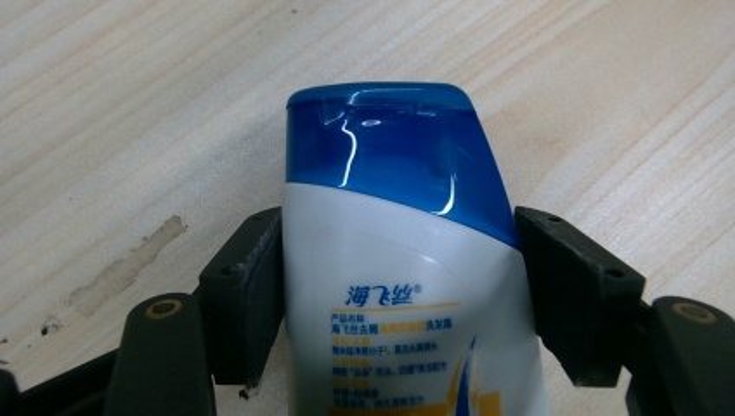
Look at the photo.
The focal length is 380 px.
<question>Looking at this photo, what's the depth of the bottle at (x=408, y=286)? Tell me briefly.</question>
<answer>2.8 inches.</answer>
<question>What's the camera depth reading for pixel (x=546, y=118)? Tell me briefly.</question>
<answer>4.4 inches.</answer>
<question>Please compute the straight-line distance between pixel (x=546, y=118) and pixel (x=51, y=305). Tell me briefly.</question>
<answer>My estimate is 6.0 inches.</answer>
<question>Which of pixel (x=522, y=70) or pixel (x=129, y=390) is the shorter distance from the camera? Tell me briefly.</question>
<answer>Pixel (x=129, y=390) is closest.</answer>
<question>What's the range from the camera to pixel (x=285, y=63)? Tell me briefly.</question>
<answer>The depth is 4.3 inches.</answer>
